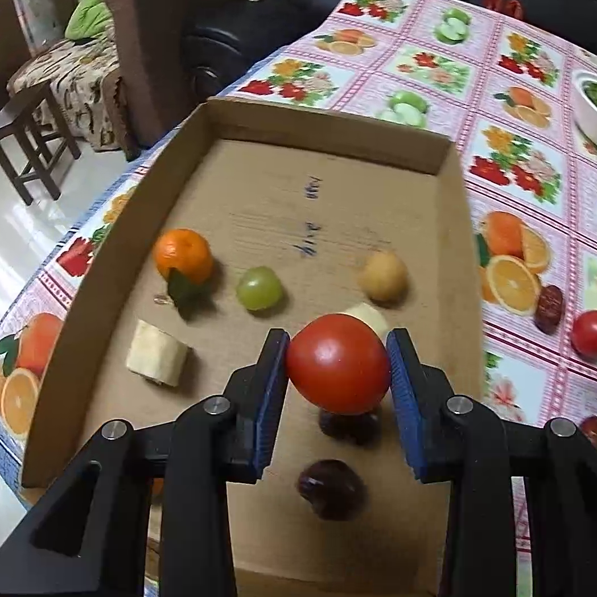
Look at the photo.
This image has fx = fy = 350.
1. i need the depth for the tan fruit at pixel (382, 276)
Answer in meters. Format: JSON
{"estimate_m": 0.193}
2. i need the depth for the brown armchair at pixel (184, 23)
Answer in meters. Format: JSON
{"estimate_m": 1.048}
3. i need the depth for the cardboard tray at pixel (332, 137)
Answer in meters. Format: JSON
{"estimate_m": 0.268}
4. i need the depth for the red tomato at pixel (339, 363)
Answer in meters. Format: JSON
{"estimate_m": 0.102}
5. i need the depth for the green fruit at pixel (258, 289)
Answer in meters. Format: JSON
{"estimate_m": 0.182}
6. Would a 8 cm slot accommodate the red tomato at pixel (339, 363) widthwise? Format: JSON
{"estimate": true}
